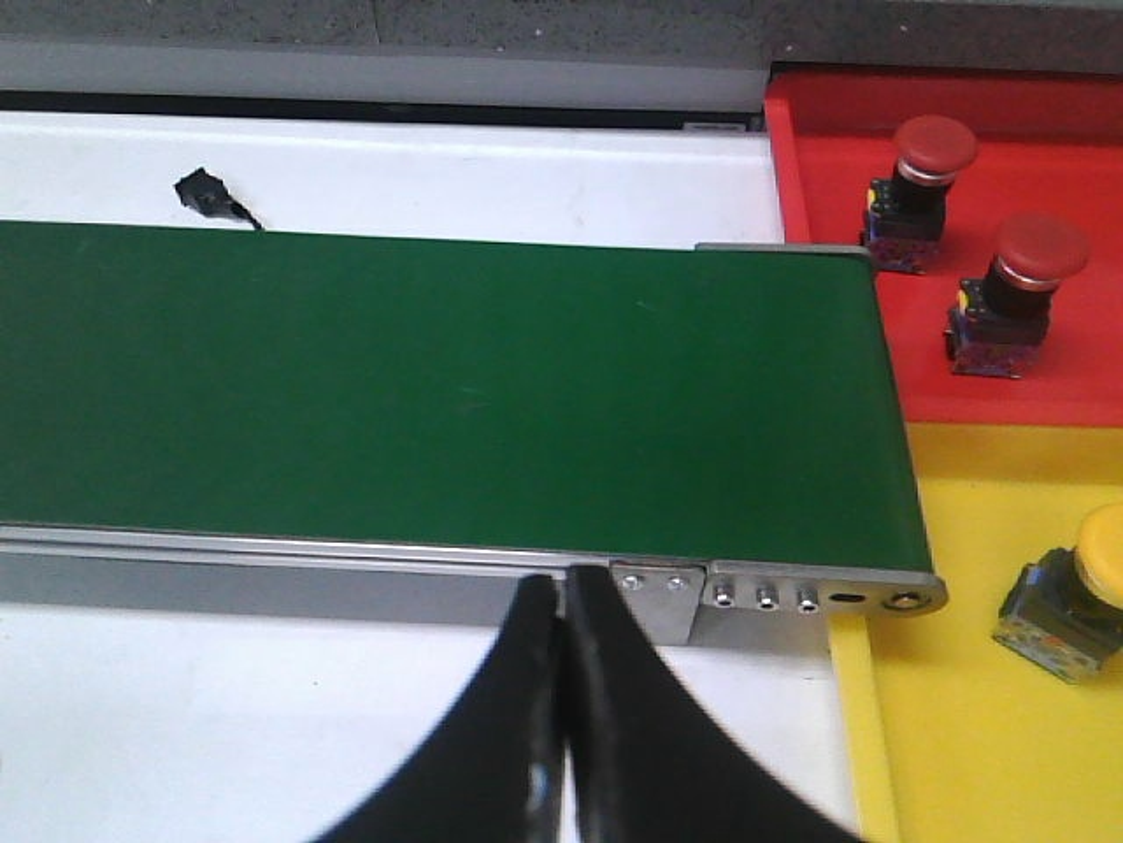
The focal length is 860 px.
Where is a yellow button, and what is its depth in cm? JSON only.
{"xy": [1101, 531], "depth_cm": 29.0}
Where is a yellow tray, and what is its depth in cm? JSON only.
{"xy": [972, 745], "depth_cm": 32.2}
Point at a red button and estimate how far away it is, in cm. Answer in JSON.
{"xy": [937, 144], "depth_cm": 40.8}
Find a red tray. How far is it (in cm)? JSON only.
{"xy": [1050, 132], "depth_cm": 51.9}
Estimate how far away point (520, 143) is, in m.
0.54
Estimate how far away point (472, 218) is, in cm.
49.7
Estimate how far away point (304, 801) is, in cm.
31.5
